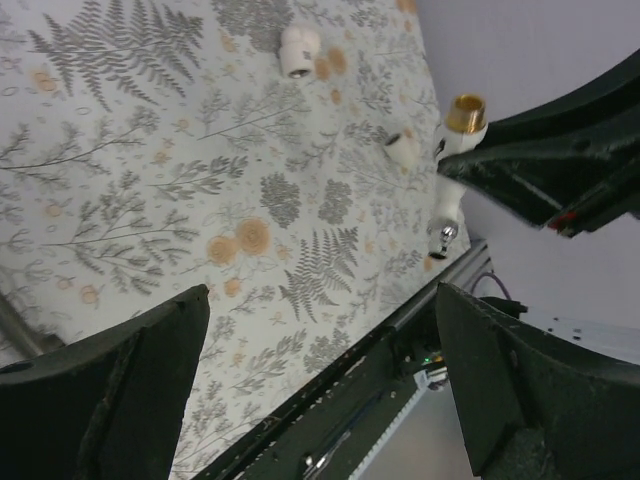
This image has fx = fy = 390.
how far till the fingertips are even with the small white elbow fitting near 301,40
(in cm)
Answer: 37.4
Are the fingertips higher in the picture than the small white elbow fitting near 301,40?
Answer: no
